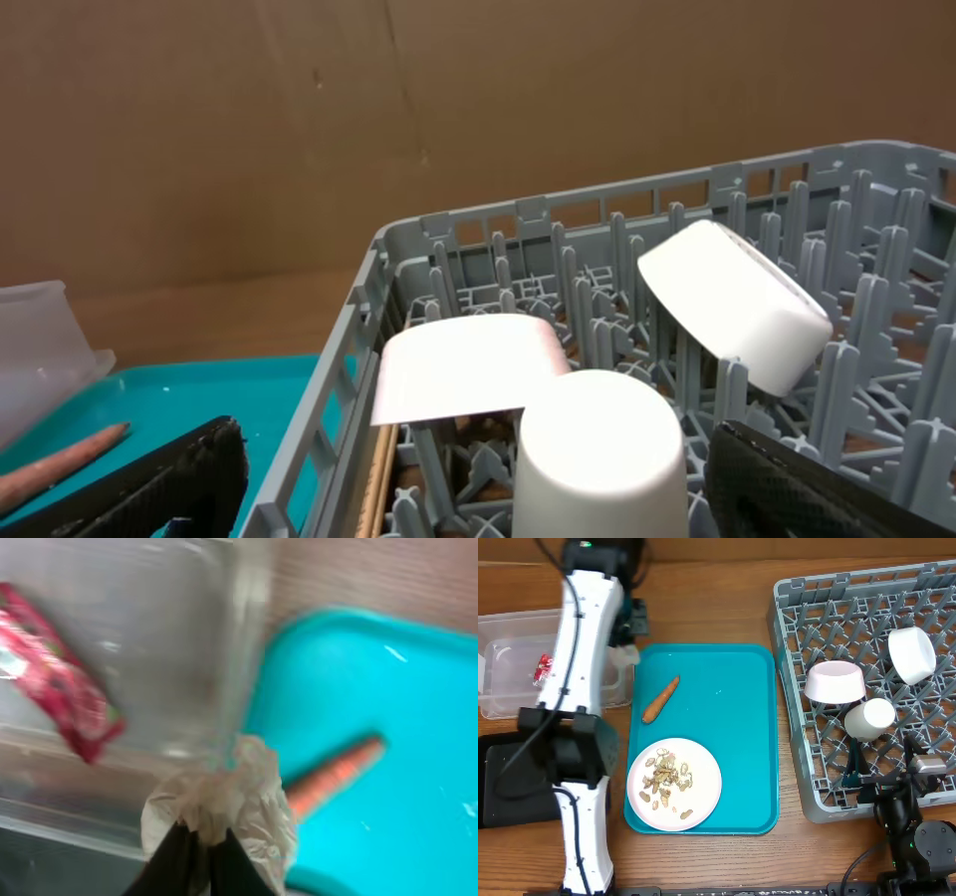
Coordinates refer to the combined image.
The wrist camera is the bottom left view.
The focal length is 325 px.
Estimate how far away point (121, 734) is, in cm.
26.2
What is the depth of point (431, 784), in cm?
23.7
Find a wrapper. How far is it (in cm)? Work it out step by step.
Location: (42, 667)
Edge pixels: (17, 687), (64, 643)
Size in the image = sqrt((64 - 17)**2 + (687 - 643)**2) = 64 px
Physical size ~ 5.0 cm
Depth = focal length * physical size / size in the image = 325 * 5.0 / 64 = 25.4 cm
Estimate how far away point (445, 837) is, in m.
0.248
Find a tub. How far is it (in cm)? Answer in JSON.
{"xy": [246, 647], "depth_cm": 22.7}
